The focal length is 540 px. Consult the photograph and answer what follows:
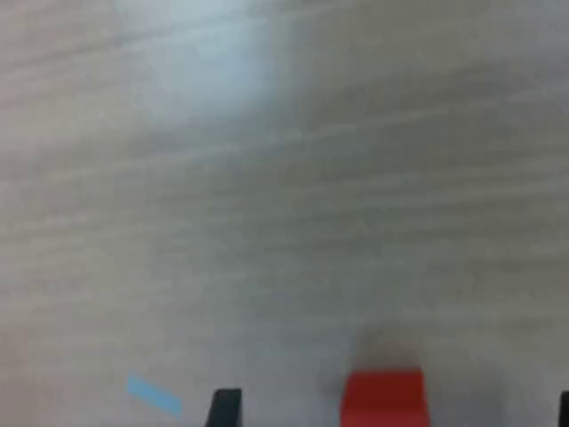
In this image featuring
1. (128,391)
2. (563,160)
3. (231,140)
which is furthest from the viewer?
(128,391)

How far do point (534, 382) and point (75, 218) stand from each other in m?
0.167

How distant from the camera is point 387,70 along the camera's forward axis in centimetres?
16.3

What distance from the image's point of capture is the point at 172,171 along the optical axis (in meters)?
0.186

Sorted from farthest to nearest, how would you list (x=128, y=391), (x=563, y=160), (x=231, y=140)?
1. (x=128, y=391)
2. (x=231, y=140)
3. (x=563, y=160)

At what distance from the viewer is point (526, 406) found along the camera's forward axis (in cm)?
17.9

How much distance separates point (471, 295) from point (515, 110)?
0.058 meters

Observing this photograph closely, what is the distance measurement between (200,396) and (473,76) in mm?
147

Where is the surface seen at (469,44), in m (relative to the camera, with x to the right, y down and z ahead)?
(0.053, -0.049, 0.156)

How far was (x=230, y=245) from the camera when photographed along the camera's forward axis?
0.188m

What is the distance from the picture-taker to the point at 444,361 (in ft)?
0.596

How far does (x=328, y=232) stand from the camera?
0.588 ft

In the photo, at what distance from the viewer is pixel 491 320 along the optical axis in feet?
0.573

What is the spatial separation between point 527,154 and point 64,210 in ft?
0.514

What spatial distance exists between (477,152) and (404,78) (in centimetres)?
3.1

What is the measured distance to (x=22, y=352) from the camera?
0.220 metres

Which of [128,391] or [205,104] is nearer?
[205,104]

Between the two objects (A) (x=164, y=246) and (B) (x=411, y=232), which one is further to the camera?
(A) (x=164, y=246)

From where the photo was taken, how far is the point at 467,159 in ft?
0.537

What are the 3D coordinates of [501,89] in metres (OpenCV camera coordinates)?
(0.062, -0.036, 0.157)

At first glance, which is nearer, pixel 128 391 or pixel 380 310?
pixel 380 310

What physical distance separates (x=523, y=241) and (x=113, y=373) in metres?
0.156

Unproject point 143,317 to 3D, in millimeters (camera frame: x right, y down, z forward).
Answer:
(-52, 38, 203)
